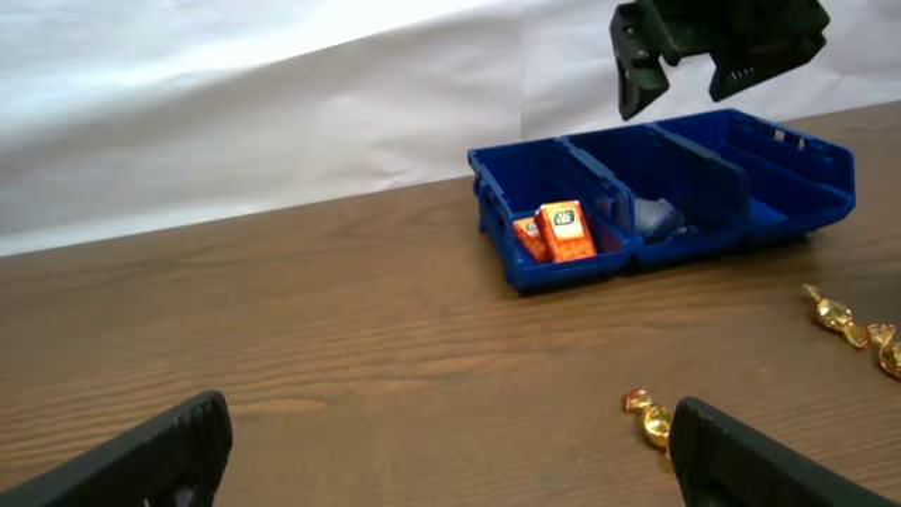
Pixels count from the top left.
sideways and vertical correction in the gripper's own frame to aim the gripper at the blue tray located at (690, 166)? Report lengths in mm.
To line the gripper up with the blue tray located at (690, 166) in its own frame, it should move 209 millimetres to the right and 42 millimetres down.
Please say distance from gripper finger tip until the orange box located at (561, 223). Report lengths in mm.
I'd put it at 322 millimetres.
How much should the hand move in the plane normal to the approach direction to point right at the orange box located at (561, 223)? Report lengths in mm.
The in-plane displacement from the gripper axis to the orange box located at (561, 223) amounts to 84 millimetres to the right and 78 millimetres down.
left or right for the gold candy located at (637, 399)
Should be right.
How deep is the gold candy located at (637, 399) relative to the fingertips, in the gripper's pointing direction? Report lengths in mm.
The gold candy located at (637, 399) is 152 millimetres ahead.
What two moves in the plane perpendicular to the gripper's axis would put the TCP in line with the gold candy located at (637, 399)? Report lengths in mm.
To line the gripper up with the gold candy located at (637, 399) in its own frame, it should move 114 millimetres to the right and 134 millimetres down.
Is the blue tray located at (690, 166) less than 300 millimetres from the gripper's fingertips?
No
